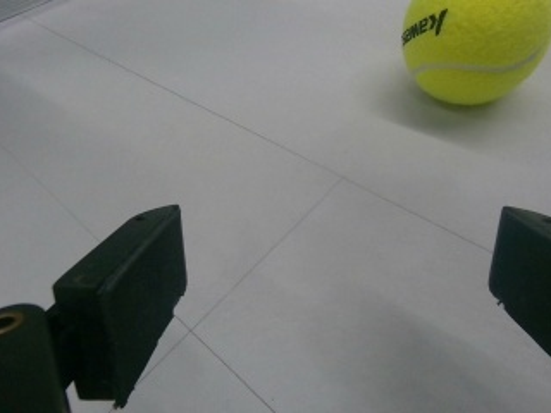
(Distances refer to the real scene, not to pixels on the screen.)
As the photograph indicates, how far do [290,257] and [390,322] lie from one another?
0.046m

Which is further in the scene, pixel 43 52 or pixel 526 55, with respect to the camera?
pixel 43 52

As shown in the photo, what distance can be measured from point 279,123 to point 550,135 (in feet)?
0.445

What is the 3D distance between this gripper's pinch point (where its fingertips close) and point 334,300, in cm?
3.8

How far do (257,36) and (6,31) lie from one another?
0.766 ft

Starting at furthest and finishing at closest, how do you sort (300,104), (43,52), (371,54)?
1. (43,52)
2. (371,54)
3. (300,104)

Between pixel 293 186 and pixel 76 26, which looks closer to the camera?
pixel 293 186

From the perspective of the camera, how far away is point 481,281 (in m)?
0.131

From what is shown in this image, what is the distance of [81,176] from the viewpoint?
20.4 centimetres

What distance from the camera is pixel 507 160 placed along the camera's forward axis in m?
0.165

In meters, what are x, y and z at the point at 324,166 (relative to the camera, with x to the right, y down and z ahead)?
(0.024, -0.020, 0.181)

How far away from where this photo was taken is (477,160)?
168mm

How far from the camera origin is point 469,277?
0.133 m

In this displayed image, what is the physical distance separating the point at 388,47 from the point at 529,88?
0.294 ft

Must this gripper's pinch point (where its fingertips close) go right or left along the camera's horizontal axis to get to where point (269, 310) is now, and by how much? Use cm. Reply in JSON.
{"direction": "left", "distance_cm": 1.9}

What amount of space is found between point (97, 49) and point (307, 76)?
175 mm

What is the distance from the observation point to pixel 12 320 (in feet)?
0.212

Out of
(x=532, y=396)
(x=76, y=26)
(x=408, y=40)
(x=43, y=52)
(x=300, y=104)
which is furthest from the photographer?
(x=76, y=26)

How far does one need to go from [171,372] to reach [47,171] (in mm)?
142

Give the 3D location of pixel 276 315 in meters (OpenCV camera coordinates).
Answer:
(0.001, 0.040, 0.137)

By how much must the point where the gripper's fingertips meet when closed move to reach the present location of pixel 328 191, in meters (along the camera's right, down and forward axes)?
(0.007, -0.013, 0.059)

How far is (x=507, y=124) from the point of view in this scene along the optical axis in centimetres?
17.9

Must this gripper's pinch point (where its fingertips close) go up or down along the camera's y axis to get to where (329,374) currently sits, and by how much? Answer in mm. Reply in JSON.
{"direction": "down", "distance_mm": 48}

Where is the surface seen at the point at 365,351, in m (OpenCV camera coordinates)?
(0.030, 0.049, 0.123)

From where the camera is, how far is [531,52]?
15.0cm

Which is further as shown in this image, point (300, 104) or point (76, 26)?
point (76, 26)

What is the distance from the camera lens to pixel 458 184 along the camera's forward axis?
0.161 m
